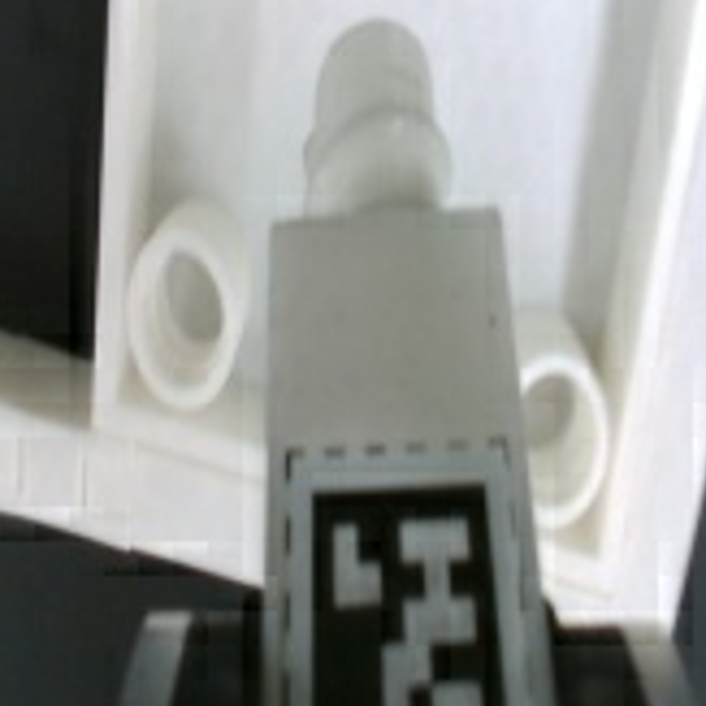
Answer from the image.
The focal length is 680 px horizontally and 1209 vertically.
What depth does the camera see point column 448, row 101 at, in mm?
212 millimetres
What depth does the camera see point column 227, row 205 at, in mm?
220 millimetres
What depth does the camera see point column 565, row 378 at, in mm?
213 millimetres
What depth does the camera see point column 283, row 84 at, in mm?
212 millimetres
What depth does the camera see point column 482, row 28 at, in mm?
207 millimetres
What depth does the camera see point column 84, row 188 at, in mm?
223 millimetres
